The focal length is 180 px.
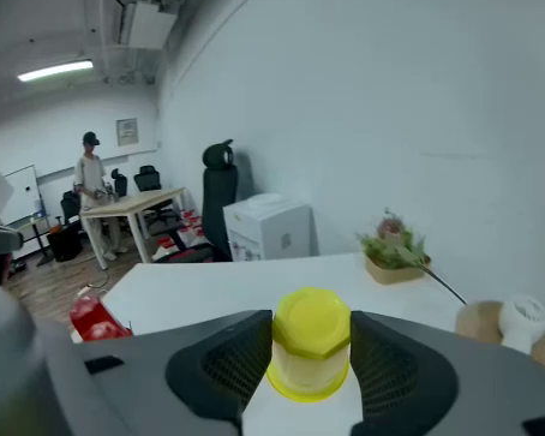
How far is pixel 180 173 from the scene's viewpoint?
2747 millimetres

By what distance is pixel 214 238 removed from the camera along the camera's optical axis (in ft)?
4.122

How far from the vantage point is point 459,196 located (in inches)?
13.61

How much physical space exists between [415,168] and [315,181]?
0.421m

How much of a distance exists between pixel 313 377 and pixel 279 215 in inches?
25.21

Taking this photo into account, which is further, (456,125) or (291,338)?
(456,125)

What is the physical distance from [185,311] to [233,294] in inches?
4.51

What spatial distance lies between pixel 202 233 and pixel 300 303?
5.217ft

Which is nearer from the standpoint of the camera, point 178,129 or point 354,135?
point 354,135

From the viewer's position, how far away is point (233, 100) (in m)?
1.133

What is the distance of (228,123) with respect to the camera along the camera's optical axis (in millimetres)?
1249

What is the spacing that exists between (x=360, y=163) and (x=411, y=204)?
9.03 inches

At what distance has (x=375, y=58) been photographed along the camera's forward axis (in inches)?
16.63

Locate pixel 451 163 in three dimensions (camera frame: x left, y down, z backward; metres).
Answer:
(-0.494, -0.162, -0.344)

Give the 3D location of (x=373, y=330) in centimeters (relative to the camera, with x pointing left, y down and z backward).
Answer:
(-4.3, 5.1, -6.4)

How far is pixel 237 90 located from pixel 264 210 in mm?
903

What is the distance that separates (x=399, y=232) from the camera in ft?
1.305

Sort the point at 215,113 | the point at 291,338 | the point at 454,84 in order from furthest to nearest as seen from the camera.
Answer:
the point at 215,113, the point at 454,84, the point at 291,338

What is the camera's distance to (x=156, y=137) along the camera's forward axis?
4.070 m

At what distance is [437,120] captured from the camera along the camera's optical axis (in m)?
0.344

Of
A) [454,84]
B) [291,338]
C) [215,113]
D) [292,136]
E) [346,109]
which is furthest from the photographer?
[215,113]

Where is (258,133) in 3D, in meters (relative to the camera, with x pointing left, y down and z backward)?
(0.091, -0.479, -1.004)

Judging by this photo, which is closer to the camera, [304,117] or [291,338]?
[291,338]
